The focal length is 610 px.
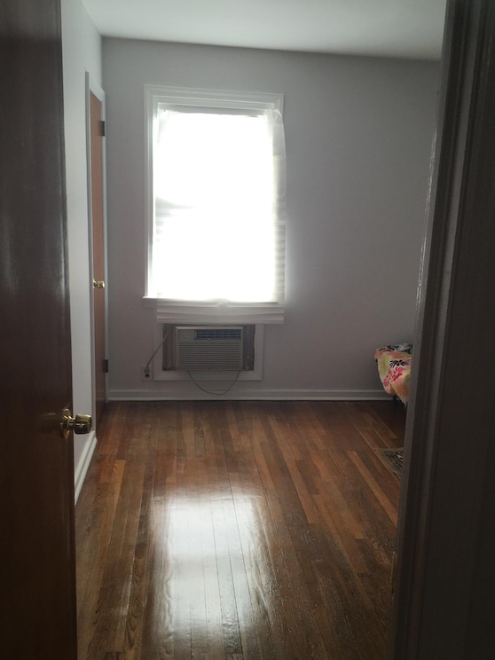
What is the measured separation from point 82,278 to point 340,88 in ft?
7.41

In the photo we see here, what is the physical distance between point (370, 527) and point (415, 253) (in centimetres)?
238

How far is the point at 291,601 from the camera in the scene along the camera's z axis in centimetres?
218

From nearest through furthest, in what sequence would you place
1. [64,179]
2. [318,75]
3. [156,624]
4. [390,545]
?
[64,179] → [156,624] → [390,545] → [318,75]

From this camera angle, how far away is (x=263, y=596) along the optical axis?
2.20 m

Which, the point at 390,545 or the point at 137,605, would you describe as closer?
the point at 137,605

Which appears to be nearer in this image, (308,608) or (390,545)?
(308,608)

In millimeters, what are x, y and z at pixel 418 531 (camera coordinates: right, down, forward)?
(261, 309, 918)

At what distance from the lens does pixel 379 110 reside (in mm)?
4255

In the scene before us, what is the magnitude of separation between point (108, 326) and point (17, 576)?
133 inches

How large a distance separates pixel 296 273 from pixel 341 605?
263 cm

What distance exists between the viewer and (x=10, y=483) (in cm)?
98

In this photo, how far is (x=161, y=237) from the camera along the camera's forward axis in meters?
4.21

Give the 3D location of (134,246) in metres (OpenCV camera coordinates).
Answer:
(-0.78, -0.58, 4.23)

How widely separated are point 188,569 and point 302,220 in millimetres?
2679

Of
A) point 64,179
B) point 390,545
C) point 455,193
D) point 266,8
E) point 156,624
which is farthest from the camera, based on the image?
point 266,8

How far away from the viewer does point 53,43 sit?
4.18 feet

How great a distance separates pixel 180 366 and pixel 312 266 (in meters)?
1.20

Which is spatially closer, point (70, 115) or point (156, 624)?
point (156, 624)

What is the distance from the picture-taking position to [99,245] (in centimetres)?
391

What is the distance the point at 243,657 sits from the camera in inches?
74.7

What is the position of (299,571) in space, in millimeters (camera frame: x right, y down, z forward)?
(204, 951, 2365)

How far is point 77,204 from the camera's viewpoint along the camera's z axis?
3.07 metres
